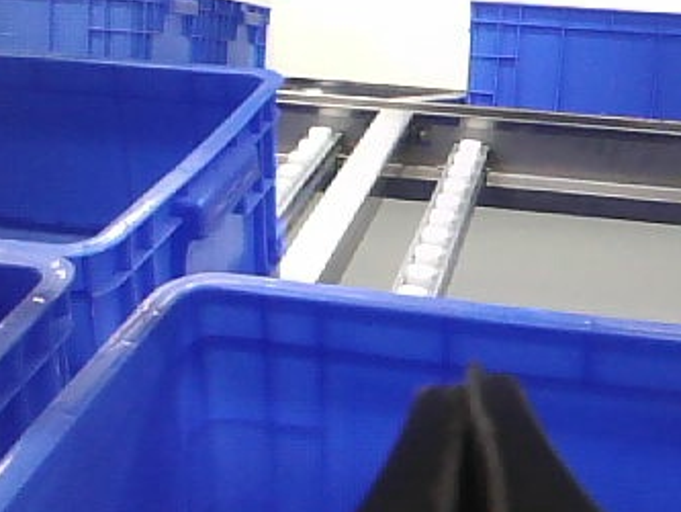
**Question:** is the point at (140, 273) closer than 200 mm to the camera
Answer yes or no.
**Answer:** no

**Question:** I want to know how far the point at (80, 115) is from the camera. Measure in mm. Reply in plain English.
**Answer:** The depth of the point at (80, 115) is 850 mm.

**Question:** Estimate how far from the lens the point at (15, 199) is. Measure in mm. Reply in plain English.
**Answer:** From the lens, the point at (15, 199) is about 905 mm away.

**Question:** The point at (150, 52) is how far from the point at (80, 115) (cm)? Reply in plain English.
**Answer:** The point at (80, 115) and the point at (150, 52) sit about 79.2 cm from each other.

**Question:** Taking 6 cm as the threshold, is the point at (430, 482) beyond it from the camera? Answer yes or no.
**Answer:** yes

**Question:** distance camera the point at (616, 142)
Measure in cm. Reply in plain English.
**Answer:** The point at (616, 142) sits 106.4 cm from the camera.

